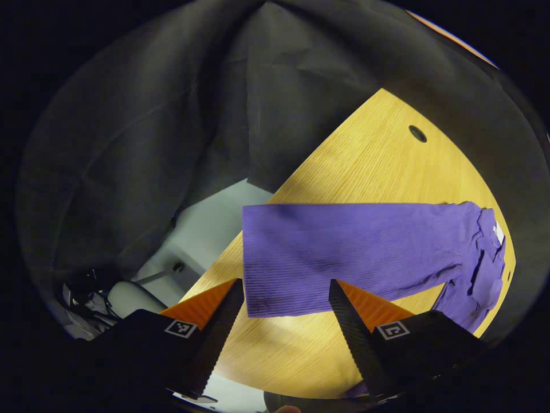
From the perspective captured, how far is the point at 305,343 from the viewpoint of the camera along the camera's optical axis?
155 mm

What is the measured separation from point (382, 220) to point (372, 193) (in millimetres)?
47

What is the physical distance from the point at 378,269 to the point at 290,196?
0.15m

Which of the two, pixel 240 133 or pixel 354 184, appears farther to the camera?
pixel 240 133

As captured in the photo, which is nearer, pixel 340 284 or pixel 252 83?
pixel 340 284

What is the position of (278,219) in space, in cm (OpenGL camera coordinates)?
(0.3, -1.7, -20.8)

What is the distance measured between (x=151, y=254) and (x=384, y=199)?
904 millimetres

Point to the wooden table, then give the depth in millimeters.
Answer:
(379, 160), 256 millimeters

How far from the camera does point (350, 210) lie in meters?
0.22

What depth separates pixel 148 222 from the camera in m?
0.55

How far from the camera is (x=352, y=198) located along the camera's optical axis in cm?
22.7

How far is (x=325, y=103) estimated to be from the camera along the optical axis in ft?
1.69

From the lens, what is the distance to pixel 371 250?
0.20 metres

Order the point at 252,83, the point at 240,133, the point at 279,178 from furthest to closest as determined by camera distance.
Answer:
the point at 279,178 → the point at 240,133 → the point at 252,83

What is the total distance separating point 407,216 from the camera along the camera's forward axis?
22.0 centimetres

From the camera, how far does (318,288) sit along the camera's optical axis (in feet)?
0.59

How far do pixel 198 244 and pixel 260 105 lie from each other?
0.68 metres

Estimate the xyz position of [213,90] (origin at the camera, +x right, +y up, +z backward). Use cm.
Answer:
(-20.5, 42.4, -45.7)

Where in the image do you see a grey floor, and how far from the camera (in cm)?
(201,229), 76.1 cm
